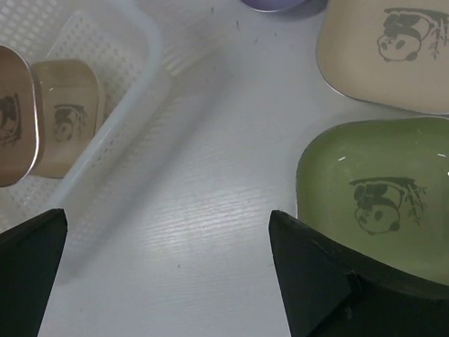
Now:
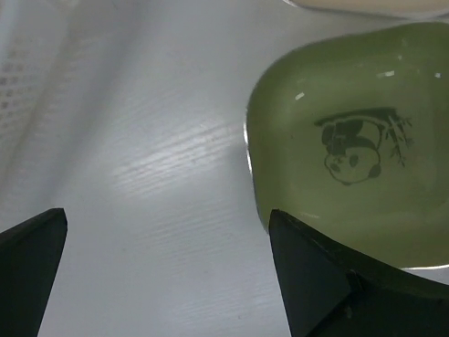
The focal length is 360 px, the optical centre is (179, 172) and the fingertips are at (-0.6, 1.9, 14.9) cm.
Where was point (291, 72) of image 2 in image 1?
[335, 141]
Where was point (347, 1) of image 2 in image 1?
[382, 97]
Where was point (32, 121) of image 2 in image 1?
[124, 153]
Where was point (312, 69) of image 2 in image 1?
[351, 141]
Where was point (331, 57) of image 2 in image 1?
[367, 135]
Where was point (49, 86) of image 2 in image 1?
[144, 129]
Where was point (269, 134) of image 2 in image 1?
[313, 186]
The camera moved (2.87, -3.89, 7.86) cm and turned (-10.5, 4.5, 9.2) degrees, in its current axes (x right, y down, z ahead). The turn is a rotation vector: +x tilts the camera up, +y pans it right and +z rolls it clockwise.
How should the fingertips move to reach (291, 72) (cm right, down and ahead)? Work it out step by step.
Same point in image 1: (335, 141)
Lens distortion: small
Without the rotation = (335, 141) rotated by (10.5, -4.5, -9.2) degrees = (296, 52)
Shift in y = 52 - 72 = -20 px
Pixels from centre = 52 - 172 = -120 px
Depth = (focal length * move down - pixels from centre * move ahead) / shift = (360 * (-3.89) - (-120) * 7.86) / (-20) = (-1400.4 - (-943.2)) / (-20) = -457.2 / (-20) = 22.9 cm
Right of the camera = (x - centre x) * depth / focal length = (291 - 179) * 22.9 / 360 = 7.1 cm
Down from the camera = (y - centre y) * depth / focal length = (72 - 172) * 22.9 / 360 = -6.4 cm
From the fingertips = (right, down, depth) - fingertips = (7.1, -6.4, 22.9) - (-0.6, 1.9, 14.9) = (7.7, -8.3, 8.0) cm
Between the fingers? no
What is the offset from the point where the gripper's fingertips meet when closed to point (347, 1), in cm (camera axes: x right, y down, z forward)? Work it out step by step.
Same point in image 1: (382, 97)
Lens distortion: small, but the parallax is too slight for a reliable depth
Depth ~ 23.3 cm
Right of the camera ~ 11.0 cm
Down from the camera ~ -11.3 cm
From the fingertips = (right, down, depth) - fingertips = (11.0, -11.3, 23.3) - (-0.6, 1.9, 14.9) = (11.6, -13.2, 8.4) cm
Between the fingers? no
